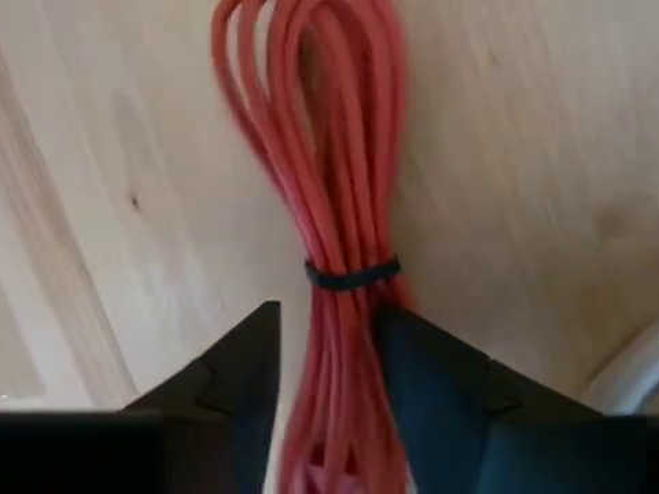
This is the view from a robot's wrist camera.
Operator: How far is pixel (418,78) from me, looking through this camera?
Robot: About 3.6 in.
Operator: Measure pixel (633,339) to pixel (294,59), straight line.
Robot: About 3.4 in.
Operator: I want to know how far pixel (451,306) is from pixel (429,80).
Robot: About 1.9 in.
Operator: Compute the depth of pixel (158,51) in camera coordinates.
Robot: About 4.2 in.
